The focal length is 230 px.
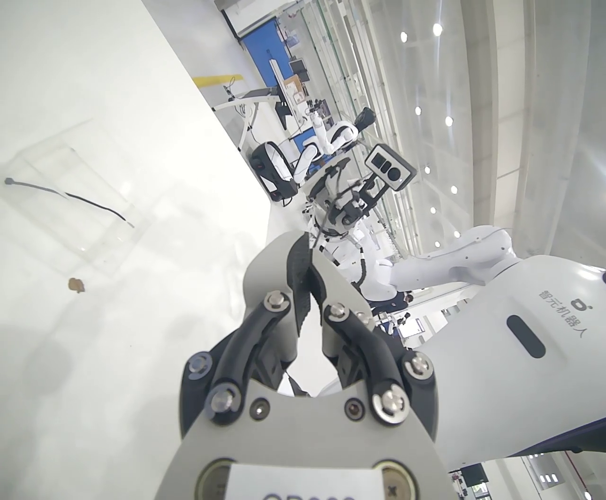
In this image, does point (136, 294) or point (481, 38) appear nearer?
point (136, 294)

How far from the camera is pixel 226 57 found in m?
3.518

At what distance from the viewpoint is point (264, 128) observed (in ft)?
12.089

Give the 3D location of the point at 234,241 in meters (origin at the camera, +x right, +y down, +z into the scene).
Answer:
(-0.144, -0.018, 0.444)

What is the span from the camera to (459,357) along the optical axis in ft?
1.263

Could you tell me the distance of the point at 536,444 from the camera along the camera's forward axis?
0.946ft

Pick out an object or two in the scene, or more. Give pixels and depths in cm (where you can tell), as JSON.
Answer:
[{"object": "clear square sheet", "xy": [110, 246]}, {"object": "small brown scrap", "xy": [77, 285], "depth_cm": 17.9}, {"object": "strip", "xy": [96, 204], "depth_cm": 21.8}]

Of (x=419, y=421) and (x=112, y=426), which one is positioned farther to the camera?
(x=112, y=426)

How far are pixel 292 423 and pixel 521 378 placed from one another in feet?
1.381

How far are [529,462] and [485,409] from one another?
587.9 cm

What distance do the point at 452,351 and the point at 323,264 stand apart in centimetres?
42.1

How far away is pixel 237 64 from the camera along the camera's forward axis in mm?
3943

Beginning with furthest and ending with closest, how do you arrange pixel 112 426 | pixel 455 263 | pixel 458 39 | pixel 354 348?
pixel 458 39 → pixel 455 263 → pixel 112 426 → pixel 354 348

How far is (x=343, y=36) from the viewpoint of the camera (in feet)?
15.043

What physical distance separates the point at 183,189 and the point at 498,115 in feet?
16.390

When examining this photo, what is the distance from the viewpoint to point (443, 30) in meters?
3.483

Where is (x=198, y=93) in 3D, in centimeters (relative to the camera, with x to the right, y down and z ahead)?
(-27.1, -38.7, 54.0)

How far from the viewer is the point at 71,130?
0.217m
